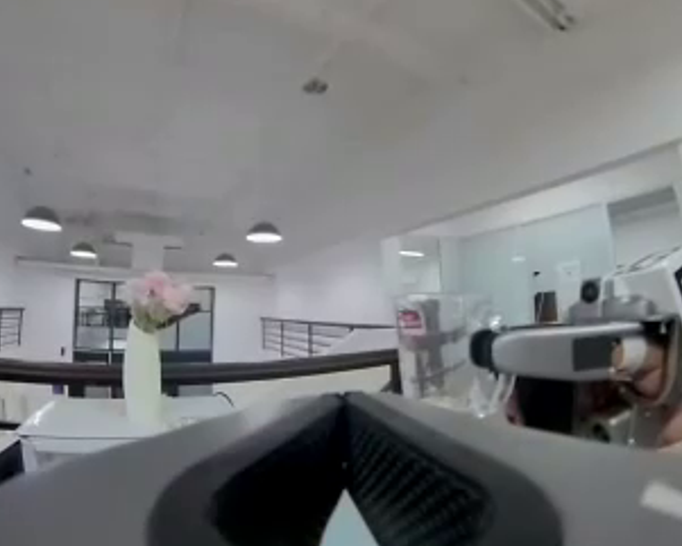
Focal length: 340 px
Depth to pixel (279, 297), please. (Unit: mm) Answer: Its depth is about 7118 millimetres.
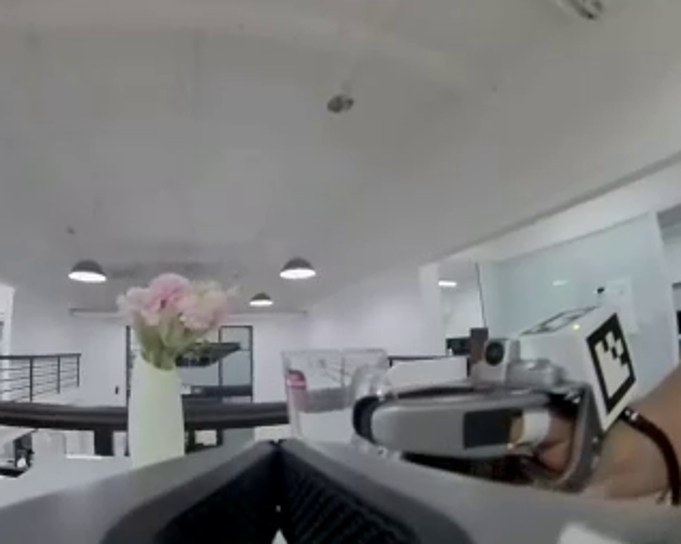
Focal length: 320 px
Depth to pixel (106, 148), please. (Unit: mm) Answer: Its depth is about 2858 millimetres.
